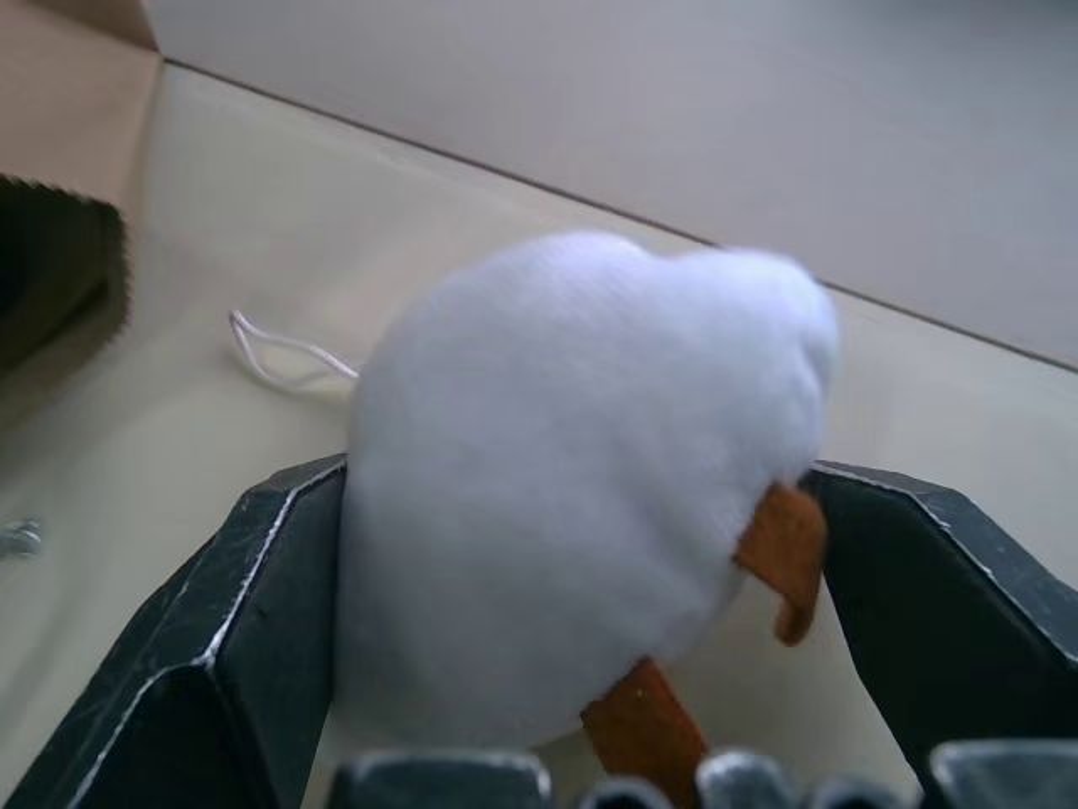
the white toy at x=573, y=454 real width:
5.1 centimeters
